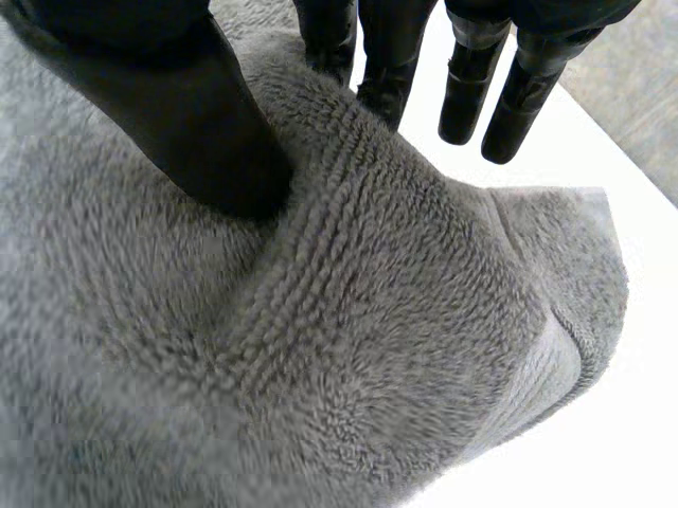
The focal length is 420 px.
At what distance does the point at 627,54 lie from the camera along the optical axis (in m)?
0.571

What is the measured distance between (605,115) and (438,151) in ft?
1.060

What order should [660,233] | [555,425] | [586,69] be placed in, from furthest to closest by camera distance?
[586,69]
[660,233]
[555,425]

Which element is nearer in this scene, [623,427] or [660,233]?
[623,427]

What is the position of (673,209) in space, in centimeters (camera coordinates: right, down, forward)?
(42.9, -5.3, 52.4)

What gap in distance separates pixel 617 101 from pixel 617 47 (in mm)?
75

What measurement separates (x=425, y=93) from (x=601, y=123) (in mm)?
300

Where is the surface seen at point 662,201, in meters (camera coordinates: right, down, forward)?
(0.418, -0.063, 0.528)

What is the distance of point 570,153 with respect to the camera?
0.518m

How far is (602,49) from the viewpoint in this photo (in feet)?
1.958

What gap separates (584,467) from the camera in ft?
1.043

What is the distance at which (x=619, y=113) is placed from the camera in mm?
584

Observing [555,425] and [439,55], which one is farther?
[439,55]

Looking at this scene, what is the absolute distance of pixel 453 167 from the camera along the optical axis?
0.452m

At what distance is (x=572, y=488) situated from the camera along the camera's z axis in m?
0.308

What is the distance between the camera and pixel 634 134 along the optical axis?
571 mm

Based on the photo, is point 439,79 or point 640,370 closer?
point 640,370

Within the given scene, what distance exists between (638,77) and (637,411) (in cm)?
45.8

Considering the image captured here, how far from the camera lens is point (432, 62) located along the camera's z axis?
0.530 m

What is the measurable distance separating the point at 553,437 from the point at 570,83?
543 millimetres

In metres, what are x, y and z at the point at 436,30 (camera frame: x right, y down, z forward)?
(0.140, -0.304, 0.571)

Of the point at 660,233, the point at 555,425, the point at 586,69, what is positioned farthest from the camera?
the point at 586,69

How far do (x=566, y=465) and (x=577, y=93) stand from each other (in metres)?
0.543
